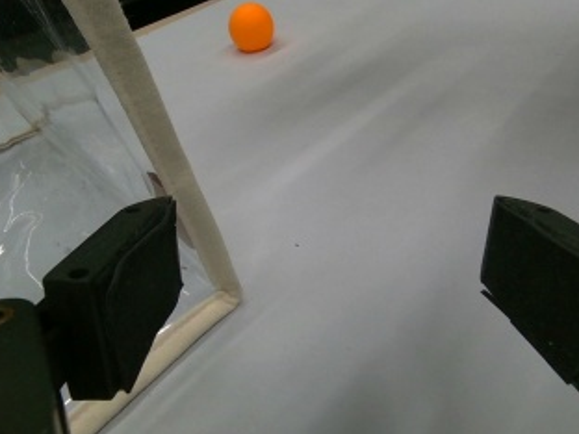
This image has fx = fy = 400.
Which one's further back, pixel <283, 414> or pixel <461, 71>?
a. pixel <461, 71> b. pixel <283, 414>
a. pixel <461, 71>

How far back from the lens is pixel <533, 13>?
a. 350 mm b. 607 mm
a. 350 mm

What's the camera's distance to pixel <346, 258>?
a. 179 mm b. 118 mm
a. 179 mm

